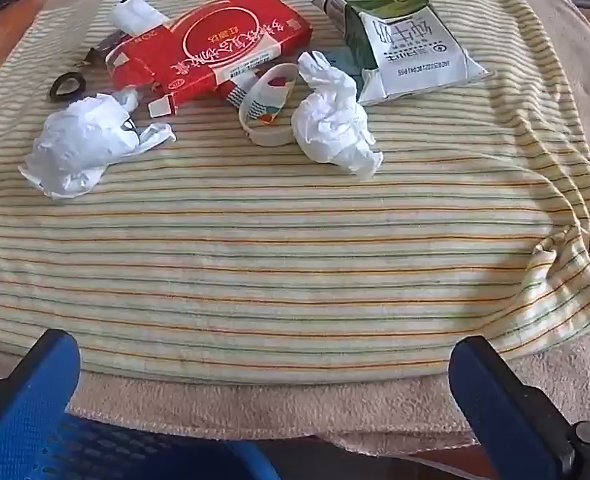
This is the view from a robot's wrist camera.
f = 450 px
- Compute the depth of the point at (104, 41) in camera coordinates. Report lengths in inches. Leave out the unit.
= 14.9
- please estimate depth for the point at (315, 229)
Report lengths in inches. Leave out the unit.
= 9.8
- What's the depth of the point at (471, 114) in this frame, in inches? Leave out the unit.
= 11.3
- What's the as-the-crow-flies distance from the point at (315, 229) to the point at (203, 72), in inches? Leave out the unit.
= 5.3
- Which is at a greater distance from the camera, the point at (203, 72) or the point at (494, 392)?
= point at (203, 72)
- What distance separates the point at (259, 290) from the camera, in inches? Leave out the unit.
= 9.3
